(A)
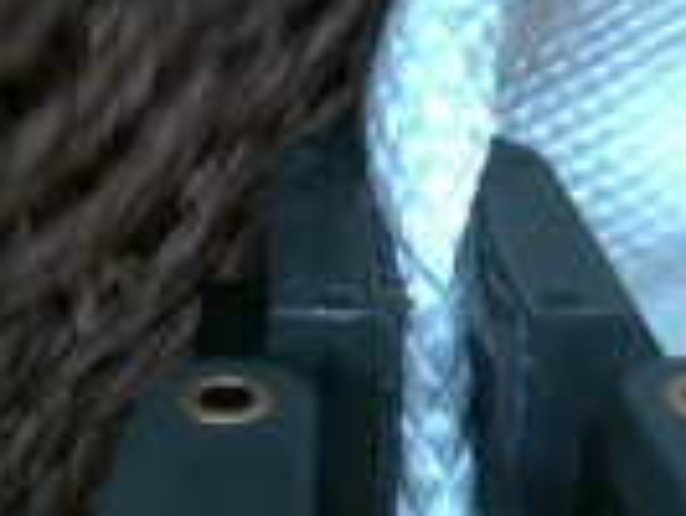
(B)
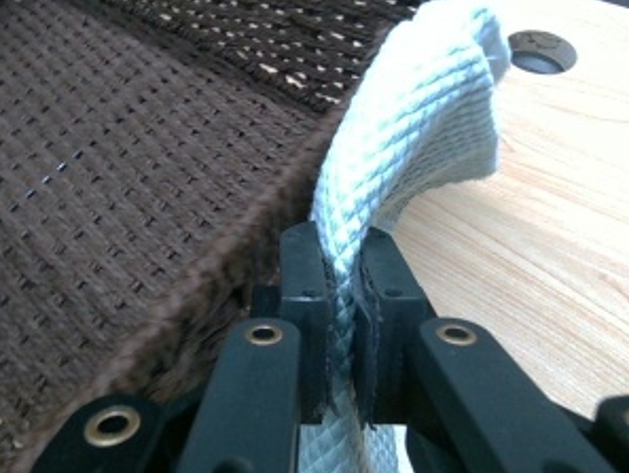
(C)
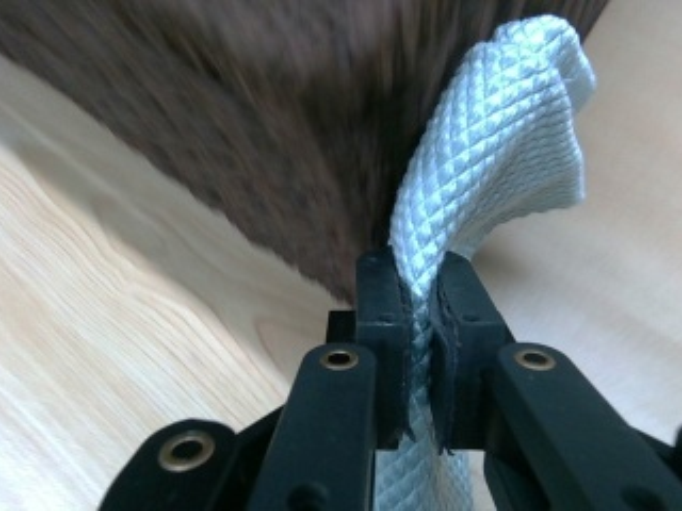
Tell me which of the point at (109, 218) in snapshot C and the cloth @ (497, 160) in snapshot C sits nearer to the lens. the cloth @ (497, 160) in snapshot C
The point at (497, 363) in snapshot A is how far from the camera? 3.3 in
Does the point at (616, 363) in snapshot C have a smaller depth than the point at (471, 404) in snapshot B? no
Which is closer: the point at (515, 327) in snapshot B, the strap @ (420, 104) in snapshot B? the strap @ (420, 104) in snapshot B
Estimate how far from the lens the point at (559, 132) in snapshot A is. 4.9 in
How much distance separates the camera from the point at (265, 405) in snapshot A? 2.8 in
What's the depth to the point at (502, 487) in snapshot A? 3.2 in
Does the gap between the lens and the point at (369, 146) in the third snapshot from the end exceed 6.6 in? no
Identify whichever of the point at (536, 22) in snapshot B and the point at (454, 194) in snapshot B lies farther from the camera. the point at (536, 22) in snapshot B
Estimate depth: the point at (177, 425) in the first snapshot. 2.7 in
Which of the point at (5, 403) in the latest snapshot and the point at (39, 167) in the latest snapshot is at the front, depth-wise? the point at (5, 403) in the latest snapshot
